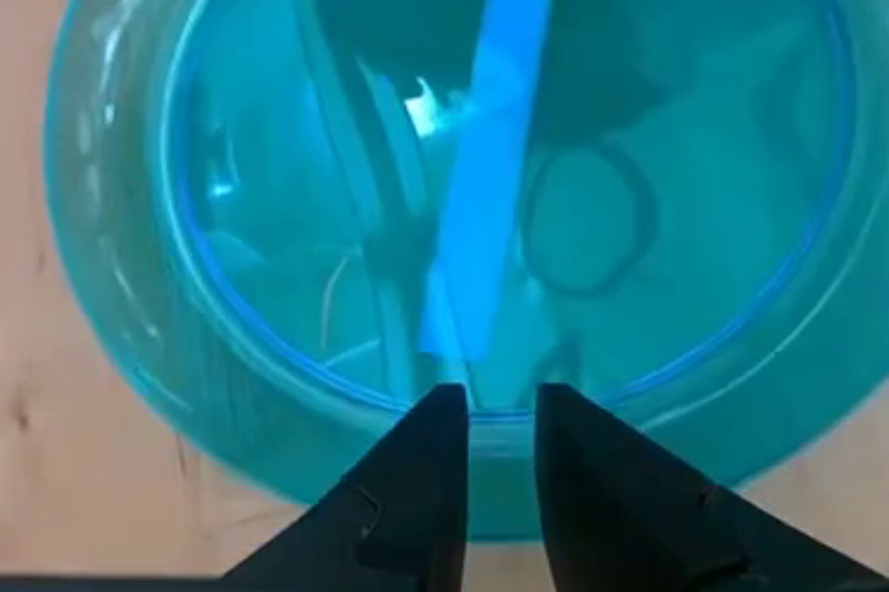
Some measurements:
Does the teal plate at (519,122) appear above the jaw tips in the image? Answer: yes
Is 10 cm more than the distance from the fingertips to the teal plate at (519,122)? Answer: yes
